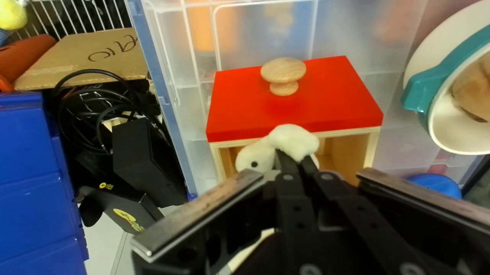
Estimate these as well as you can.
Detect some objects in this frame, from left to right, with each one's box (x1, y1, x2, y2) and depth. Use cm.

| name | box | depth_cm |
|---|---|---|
| orange object | [0, 34, 56, 92] | 49.5 |
| blue plastic drawer | [0, 173, 79, 262] | 40.9 |
| blue plastic drawer | [0, 92, 58, 185] | 37.6 |
| white wire basket | [9, 0, 133, 42] | 59.2 |
| cardboard box | [14, 28, 148, 91] | 49.7 |
| black cable | [53, 69, 173, 155] | 43.4 |
| black box | [80, 181, 164, 235] | 52.2 |
| black box | [113, 118, 188, 207] | 41.6 |
| clear plastic storage bin | [142, 0, 426, 193] | 24.6 |
| orange object | [186, 0, 239, 52] | 23.0 |
| orange object | [206, 56, 383, 142] | 20.1 |
| blue round object | [407, 173, 462, 199] | 34.3 |

